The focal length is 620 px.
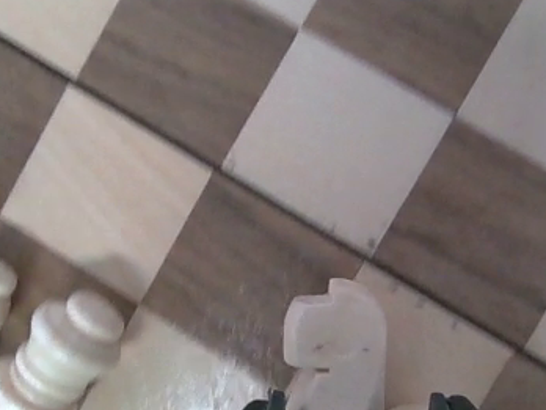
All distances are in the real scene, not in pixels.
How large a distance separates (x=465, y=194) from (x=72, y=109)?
0.233ft

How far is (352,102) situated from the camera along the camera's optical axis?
10.6 centimetres

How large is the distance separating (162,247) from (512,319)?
0.06 meters

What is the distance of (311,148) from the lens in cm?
10.7

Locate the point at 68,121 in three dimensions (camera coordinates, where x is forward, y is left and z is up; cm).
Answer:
(11.4, 3.6, 1.5)

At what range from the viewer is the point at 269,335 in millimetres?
109

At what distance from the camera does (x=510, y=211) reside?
0.10 meters

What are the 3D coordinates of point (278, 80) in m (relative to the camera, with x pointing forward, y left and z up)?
(0.108, -0.001, 0.021)

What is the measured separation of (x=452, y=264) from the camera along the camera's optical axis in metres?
0.10

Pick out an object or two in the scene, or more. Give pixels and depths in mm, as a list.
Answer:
- lifted cream knight [334,357]: 95 mm

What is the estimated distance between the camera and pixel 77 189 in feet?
0.38

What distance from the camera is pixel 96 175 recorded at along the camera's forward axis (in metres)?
0.11

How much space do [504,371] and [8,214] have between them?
0.09 metres

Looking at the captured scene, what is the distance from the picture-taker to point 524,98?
0.10m

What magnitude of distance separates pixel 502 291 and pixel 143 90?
7.2cm
